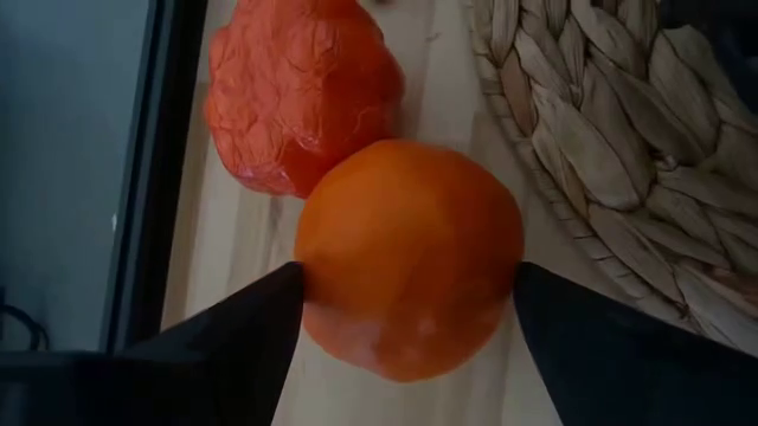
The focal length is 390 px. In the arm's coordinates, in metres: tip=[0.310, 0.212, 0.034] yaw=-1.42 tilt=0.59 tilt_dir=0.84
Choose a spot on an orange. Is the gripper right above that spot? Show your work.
Orange: at (409, 238)
Spot straight below the gripper: (416, 283)
Error right in the picture ≈ 0.004 m
Error up in the picture ≈ 0.013 m
Picture right, in the arm's axes = (cos(yaw), sin(yaw)) = (cos(-1.42), sin(-1.42)) = (0.150, -0.989)
Picture up, in the arm's axes = (-sin(yaw), cos(yaw)) = (0.989, 0.150)
Move = error right × picture right + error up × picture up = 0.004 × (0.150, -0.989) + 0.013 × (0.989, 0.150) = (0.013, -0.002) m
Target = tip + move = (0.310, 0.212) + (0.013, -0.002) = (0.323, 0.210) m
Distance to move = √(0.013² + (-0.002)²) = 0.013 m
Lined up (within 0.02 m)? 0.013 < 0.02, so yes
